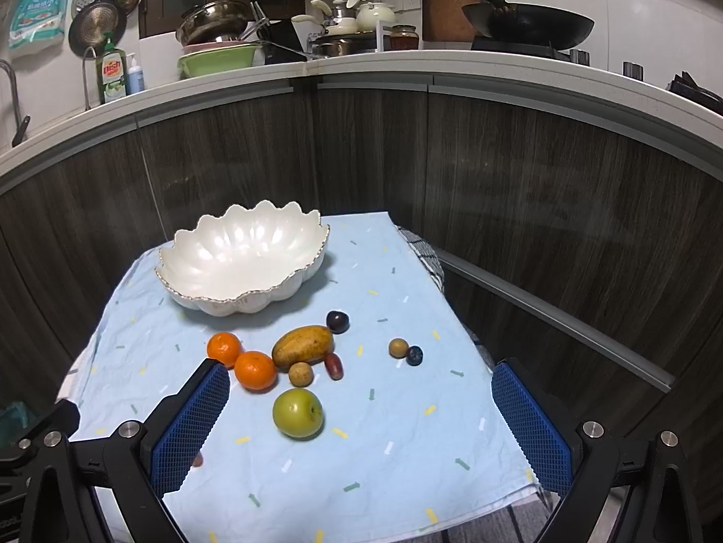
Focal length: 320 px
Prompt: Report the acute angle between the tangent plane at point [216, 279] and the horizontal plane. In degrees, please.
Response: 3°.

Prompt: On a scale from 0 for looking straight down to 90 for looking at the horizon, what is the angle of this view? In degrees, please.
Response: 55°.

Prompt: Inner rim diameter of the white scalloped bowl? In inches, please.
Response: 11 inches.

